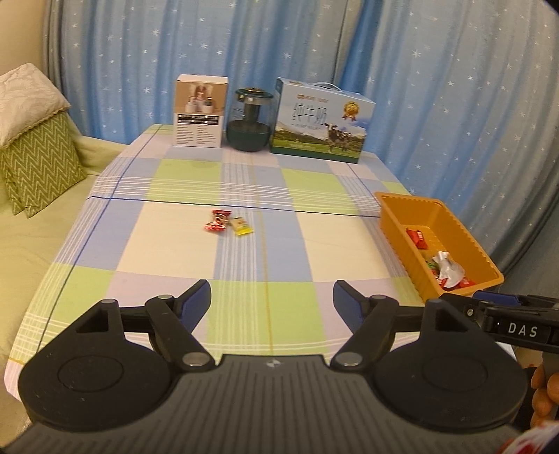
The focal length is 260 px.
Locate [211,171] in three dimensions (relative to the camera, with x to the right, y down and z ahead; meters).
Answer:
(-0.139, -0.113, 0.575)

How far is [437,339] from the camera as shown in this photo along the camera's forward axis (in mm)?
60

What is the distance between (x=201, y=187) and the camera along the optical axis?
519mm

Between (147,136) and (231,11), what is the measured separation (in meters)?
0.544

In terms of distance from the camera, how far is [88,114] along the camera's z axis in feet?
3.409

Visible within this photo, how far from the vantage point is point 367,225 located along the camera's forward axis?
51.9 cm

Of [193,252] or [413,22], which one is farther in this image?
[413,22]

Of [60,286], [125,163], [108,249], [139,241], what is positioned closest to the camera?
[60,286]

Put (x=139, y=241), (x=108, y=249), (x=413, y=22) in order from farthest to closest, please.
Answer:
(x=413, y=22), (x=139, y=241), (x=108, y=249)

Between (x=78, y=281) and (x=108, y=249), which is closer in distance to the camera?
(x=78, y=281)

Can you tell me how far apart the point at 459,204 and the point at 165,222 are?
122.0 centimetres

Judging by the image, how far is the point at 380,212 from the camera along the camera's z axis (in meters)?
0.492

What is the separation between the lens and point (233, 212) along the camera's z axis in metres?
0.476

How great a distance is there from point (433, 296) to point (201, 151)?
61.2 centimetres

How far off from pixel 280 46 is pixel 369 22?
338 mm

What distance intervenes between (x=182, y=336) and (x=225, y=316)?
0.838 feet

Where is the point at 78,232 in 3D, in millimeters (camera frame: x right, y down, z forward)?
(-329, 20, 354)

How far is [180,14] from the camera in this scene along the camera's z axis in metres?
0.718

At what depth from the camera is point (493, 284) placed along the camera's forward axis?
0.331 meters

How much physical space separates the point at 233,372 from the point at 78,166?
1.305 metres

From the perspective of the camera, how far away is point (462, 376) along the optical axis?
0.043 m

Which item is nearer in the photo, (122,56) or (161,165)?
(161,165)

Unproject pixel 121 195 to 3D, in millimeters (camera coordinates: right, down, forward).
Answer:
(-297, -51, 452)
